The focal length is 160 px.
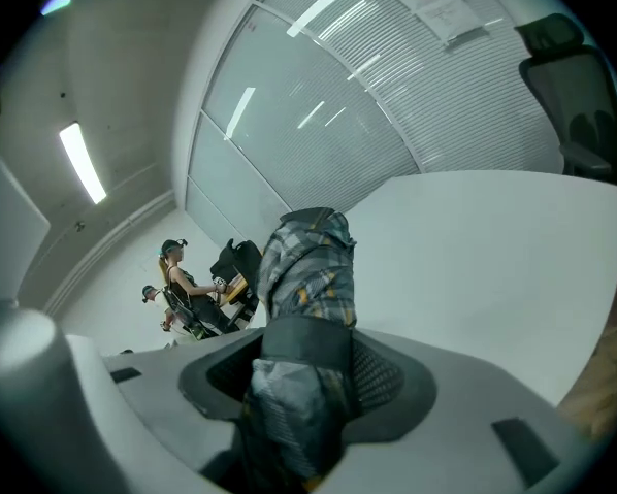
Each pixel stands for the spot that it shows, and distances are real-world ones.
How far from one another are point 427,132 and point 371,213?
619mm

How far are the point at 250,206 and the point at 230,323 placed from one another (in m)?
1.171

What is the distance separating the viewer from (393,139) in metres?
0.729

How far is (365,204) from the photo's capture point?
753mm

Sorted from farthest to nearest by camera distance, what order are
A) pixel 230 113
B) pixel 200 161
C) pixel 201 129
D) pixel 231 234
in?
pixel 231 234, pixel 200 161, pixel 201 129, pixel 230 113

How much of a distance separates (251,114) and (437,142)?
127.2 cm

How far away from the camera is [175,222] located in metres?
2.260

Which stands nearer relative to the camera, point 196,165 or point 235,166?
point 235,166

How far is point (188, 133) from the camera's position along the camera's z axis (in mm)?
1231

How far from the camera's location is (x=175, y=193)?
6.840ft

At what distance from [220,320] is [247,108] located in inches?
73.95

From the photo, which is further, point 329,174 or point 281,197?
point 281,197

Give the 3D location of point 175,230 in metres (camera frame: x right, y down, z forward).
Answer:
(-2.313, -0.284, 2.239)

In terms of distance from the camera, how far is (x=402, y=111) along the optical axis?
1.984ft

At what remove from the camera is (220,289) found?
1435 millimetres

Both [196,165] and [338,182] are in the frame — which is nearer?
[338,182]

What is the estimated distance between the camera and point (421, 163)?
733mm

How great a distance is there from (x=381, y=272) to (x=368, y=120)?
890mm

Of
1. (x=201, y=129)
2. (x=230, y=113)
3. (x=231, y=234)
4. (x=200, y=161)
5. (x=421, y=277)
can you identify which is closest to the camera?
(x=421, y=277)

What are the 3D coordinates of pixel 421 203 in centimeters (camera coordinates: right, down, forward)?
(36.1, -13.8, 42.6)

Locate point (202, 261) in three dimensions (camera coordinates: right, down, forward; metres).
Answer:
(-1.835, 0.254, 2.408)

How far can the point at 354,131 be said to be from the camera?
2.600 ft

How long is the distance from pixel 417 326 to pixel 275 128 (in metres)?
1.301
